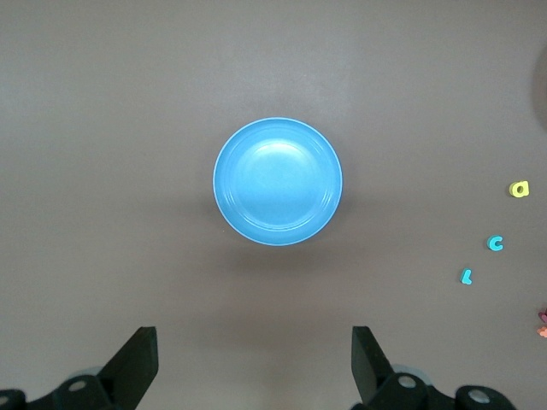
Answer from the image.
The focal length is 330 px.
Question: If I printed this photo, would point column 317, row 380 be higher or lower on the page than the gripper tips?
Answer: lower

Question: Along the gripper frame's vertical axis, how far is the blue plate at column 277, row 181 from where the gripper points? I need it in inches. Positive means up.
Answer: 2.9

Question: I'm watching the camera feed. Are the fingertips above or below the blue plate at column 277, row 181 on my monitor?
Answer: below

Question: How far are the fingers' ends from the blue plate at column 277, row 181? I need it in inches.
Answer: 14.8

